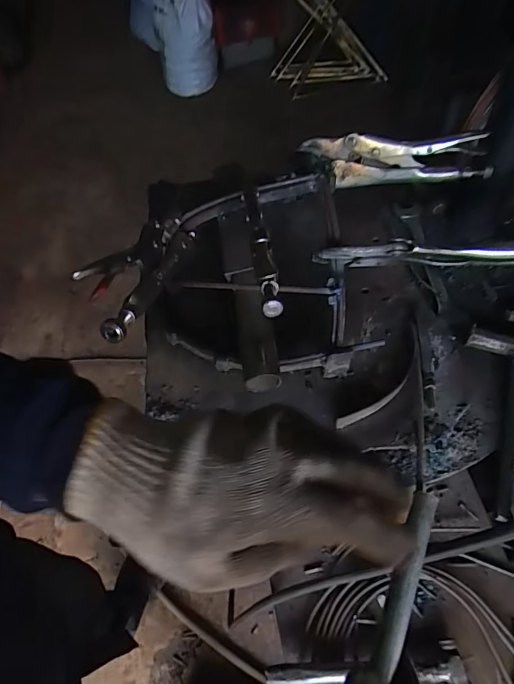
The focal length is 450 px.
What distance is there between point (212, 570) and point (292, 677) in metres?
0.416

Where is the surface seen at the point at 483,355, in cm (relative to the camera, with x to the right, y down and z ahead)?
(22.7, 1.4, 44.8)

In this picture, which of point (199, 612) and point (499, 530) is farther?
point (199, 612)

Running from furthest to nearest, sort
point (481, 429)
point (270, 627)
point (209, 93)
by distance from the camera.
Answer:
point (209, 93), point (270, 627), point (481, 429)

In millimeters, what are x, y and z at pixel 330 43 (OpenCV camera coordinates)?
(390, -1591, 2371)

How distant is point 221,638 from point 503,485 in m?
0.886

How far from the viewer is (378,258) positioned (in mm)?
370

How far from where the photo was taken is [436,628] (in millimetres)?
557

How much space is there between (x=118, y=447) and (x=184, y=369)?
207 mm

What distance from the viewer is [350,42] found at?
93.87 inches

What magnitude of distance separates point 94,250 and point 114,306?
0.298 meters

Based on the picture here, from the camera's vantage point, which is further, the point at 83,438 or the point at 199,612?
the point at 199,612

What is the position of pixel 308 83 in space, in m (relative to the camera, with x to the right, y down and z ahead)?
(0.289, -1.443, 2.485)

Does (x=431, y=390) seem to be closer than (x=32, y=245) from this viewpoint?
Yes

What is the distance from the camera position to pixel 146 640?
1022 millimetres

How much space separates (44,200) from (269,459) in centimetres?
189.8

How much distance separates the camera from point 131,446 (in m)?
0.232

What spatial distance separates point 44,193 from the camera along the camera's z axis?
1814 millimetres

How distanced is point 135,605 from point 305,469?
932 millimetres

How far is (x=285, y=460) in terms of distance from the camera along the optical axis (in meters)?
0.236

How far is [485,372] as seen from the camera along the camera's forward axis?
17.32 inches

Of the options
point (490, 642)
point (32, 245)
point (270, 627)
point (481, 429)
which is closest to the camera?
point (481, 429)

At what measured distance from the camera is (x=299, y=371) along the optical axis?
16.64 inches
